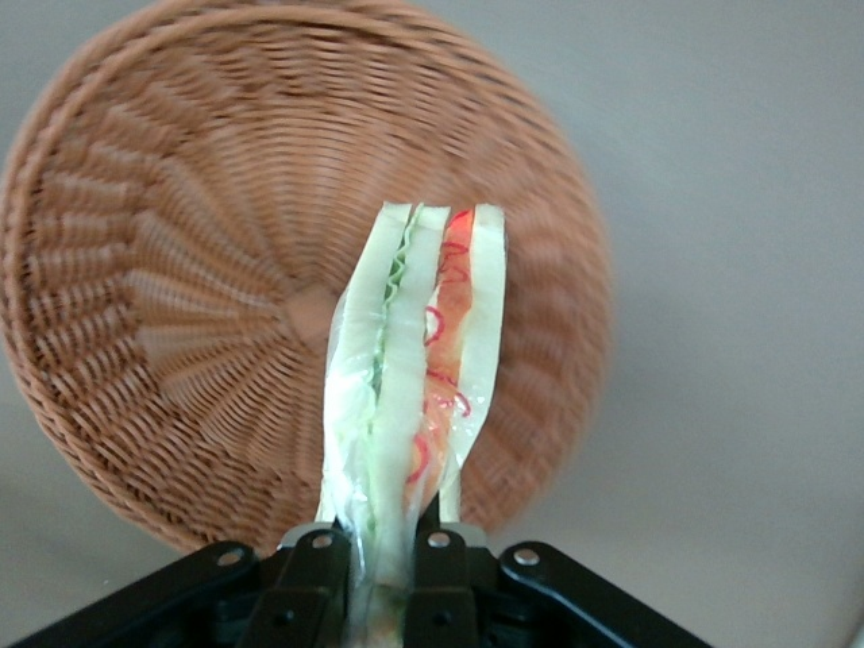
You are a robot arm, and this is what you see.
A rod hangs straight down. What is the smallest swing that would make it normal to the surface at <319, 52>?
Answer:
approx. 60 degrees
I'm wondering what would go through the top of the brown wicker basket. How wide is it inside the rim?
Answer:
approx. 268 mm
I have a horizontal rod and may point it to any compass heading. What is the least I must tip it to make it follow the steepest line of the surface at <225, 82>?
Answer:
approx. 59 degrees
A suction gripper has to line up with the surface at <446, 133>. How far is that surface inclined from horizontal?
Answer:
approx. 51 degrees
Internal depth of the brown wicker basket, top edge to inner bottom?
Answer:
approx. 46 mm
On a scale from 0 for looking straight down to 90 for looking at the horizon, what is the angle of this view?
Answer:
approx. 14 degrees
